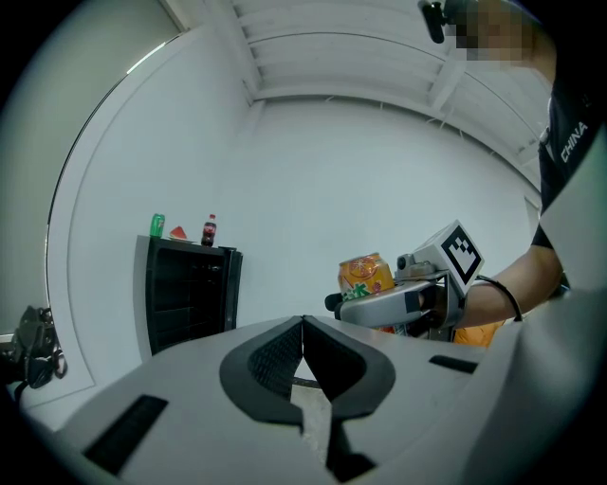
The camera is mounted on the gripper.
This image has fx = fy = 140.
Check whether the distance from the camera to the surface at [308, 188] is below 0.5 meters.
no

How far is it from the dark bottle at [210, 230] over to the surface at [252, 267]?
approximately 0.476 meters

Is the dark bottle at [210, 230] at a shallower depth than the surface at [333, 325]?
no

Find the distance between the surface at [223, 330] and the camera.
approximately 0.634 meters

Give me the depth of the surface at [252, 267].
approximately 1.038 meters

